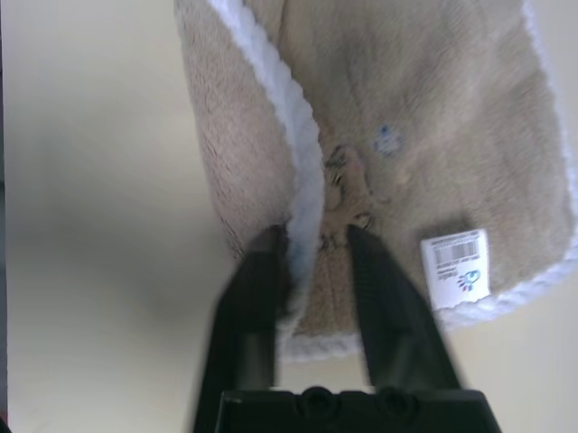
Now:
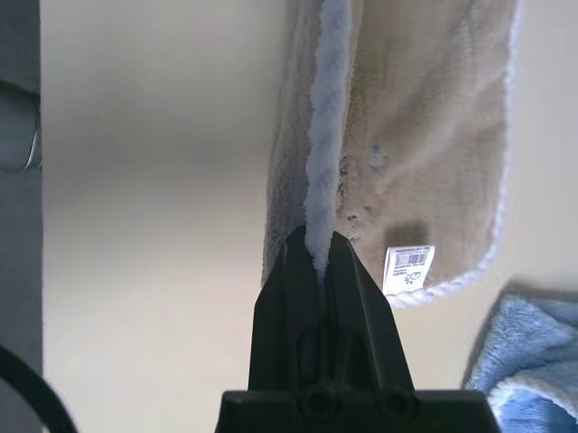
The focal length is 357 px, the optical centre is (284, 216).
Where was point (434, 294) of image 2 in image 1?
[511, 302]
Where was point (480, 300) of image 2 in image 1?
out of view
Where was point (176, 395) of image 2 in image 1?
out of view
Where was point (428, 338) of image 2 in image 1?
[524, 371]
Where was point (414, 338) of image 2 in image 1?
[503, 373]
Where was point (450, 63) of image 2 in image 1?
[451, 18]
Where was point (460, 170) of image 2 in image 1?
[500, 136]
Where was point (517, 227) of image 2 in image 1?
out of view
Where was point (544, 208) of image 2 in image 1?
out of view
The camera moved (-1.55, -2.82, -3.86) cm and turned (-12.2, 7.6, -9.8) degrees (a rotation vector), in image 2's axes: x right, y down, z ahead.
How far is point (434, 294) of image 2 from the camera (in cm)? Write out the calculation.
In image 1: (511, 302)
Lens distortion: small
Corrected for the turn = (511, 302) rotated by (12.2, -7.6, 9.8) degrees = (433, 251)
Shift in y = 251 − 294 = -43 px
Pixels from centre = 251 − 216 = 35 px
Depth = (focal length × move down − pixels from centre × move ahead) ÷ shift = (357 × (-2.82) − 35 × (-3.86)) ÷ (-43) = (-1006.74 − (-135.1)) ÷ (-43) = -871.64 ÷ (-43) = 20.3 cm
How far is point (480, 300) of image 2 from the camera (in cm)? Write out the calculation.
In image 1: out of view, so can't triangulate
Depth by eye ≈ 22.3 cm
